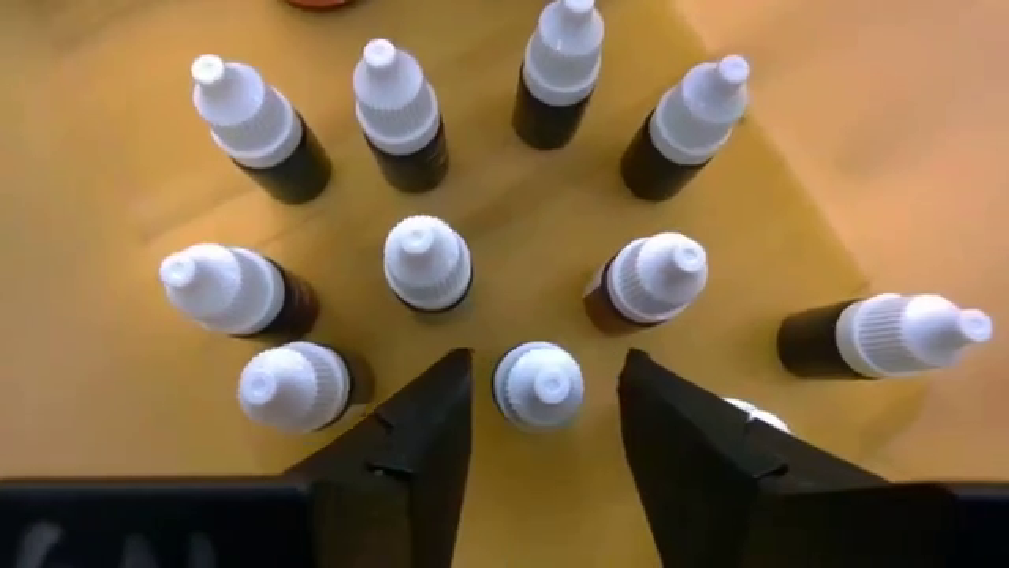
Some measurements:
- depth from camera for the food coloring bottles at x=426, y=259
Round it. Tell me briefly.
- Measured from the camera, the food coloring bottles at x=426, y=259 is 4 in away.
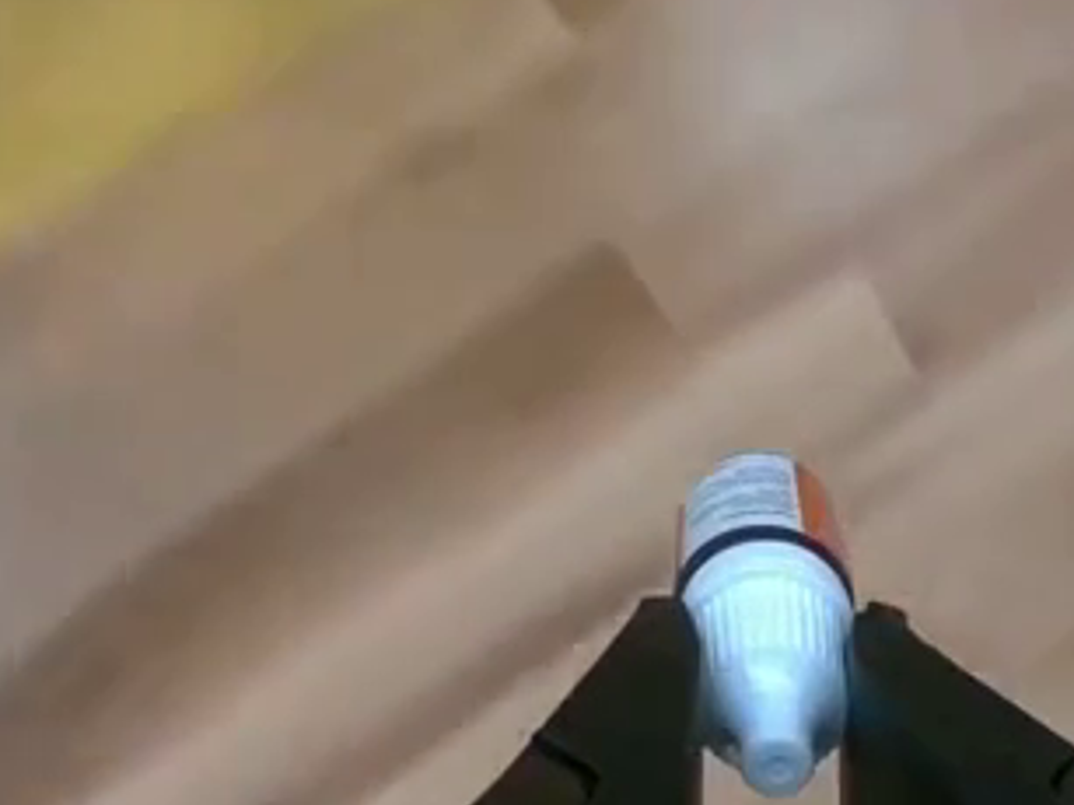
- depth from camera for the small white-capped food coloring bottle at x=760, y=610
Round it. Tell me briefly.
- Measured from the camera, the small white-capped food coloring bottle at x=760, y=610 is 4 in away.
